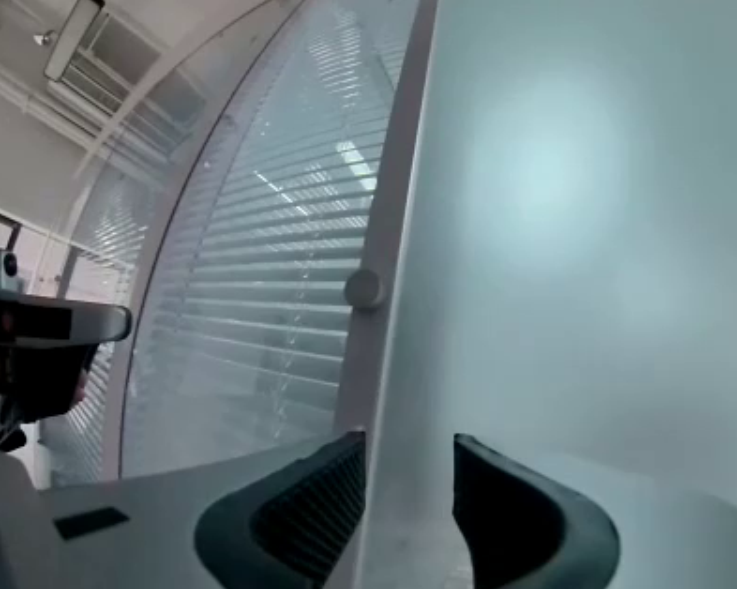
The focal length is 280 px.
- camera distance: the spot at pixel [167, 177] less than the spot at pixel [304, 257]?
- no
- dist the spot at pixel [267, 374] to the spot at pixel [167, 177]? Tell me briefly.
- approx 45.4 centimeters
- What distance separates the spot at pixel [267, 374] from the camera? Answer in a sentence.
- The camera is 26.5 centimeters from the spot at pixel [267, 374].
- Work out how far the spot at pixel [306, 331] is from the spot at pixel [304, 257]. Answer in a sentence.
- They're about 7.3 centimeters apart.
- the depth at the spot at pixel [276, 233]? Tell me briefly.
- Looks like 31.0 centimeters.
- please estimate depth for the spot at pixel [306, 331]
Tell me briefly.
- Approximately 25.5 centimeters.
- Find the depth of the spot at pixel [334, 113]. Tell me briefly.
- Maybe 33.0 centimeters.
